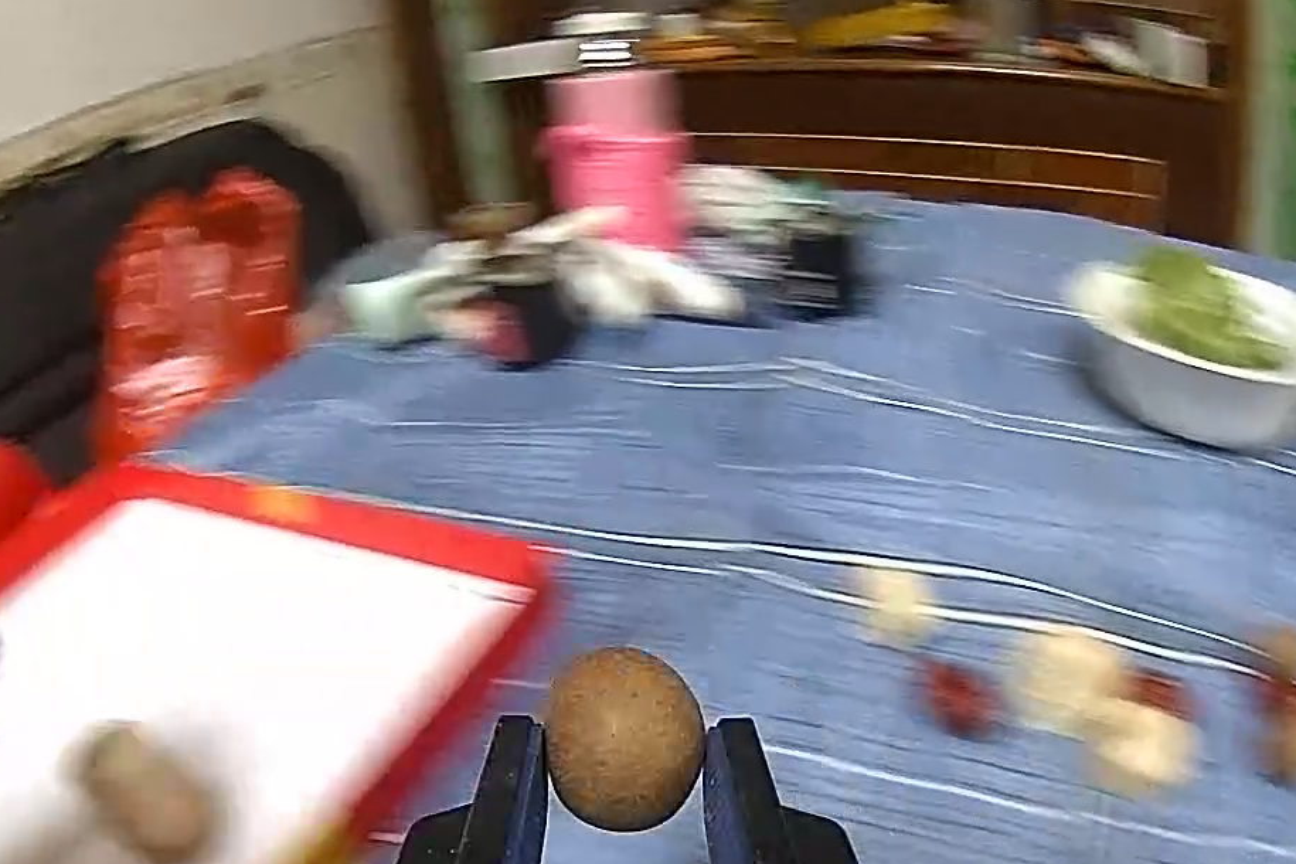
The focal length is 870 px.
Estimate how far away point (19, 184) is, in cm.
111.2
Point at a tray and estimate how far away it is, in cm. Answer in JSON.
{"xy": [370, 530], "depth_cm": 32.8}
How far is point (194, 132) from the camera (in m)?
1.405
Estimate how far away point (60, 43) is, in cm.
112.2
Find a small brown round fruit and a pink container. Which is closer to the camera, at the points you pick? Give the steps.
Small brown round fruit: pixel (625, 738), depth: about 11.5 cm
Pink container: pixel (614, 155), depth: about 52.8 cm
Depths: 11.5 < 52.8
Answer: small brown round fruit
